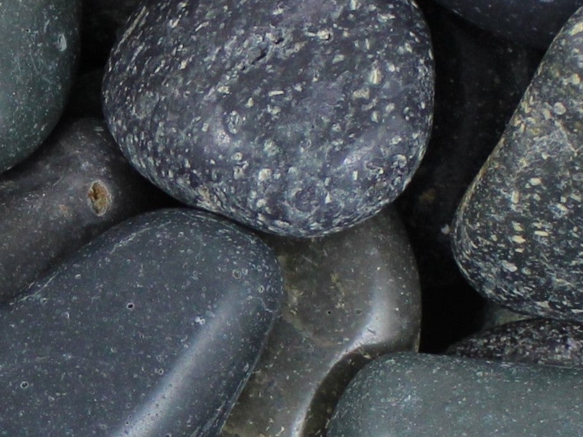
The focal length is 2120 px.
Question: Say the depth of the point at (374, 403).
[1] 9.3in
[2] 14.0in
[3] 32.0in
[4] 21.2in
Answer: 2

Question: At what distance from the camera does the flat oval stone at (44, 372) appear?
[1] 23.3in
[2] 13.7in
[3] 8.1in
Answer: 2

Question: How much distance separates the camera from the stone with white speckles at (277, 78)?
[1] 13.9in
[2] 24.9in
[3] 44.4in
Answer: 1

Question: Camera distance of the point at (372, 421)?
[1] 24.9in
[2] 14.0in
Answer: 2

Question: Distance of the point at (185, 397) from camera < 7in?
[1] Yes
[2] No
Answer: 2

